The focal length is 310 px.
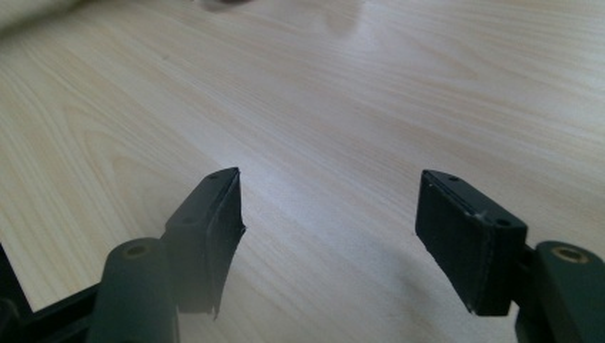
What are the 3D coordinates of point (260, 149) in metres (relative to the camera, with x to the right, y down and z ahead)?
(-0.024, -0.013, 0.181)

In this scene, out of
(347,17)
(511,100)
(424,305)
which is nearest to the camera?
(424,305)

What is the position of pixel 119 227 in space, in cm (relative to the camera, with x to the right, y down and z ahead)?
(-9.8, 3.1, 16.6)

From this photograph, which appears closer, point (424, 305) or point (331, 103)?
point (424, 305)

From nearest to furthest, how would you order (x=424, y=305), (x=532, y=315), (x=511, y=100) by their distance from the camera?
(x=532, y=315)
(x=424, y=305)
(x=511, y=100)

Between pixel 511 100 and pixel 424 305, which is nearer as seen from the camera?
pixel 424 305

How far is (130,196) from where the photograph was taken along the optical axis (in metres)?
0.177

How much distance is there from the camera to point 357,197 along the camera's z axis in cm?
15.3

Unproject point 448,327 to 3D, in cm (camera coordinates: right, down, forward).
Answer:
(5.6, 5.9, 11.7)

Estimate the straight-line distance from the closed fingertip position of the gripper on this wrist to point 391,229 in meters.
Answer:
0.048

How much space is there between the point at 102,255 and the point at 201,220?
0.125 metres

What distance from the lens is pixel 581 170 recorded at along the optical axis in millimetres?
142

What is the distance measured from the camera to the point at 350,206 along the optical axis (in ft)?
0.495

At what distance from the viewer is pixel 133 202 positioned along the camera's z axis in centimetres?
17.5

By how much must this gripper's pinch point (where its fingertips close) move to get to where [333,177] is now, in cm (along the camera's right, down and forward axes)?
(0.7, -0.3, 4.9)

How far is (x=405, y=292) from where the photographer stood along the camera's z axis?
0.126m

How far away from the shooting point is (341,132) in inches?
6.99

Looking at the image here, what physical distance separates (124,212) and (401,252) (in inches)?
5.78

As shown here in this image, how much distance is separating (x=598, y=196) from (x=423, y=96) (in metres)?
0.093

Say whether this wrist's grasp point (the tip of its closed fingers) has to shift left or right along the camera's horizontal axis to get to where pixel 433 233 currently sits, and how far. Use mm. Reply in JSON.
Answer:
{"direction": "right", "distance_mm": 29}

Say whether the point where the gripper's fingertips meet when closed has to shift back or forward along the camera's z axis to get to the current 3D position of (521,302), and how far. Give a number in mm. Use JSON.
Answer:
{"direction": "back", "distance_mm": 46}

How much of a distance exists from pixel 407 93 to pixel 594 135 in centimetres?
9.2

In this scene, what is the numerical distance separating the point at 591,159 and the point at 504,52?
0.085 metres

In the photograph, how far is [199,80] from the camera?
22.8 cm

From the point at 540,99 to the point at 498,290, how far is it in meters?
0.147

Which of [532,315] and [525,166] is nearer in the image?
[532,315]

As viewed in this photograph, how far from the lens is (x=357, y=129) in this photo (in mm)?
177
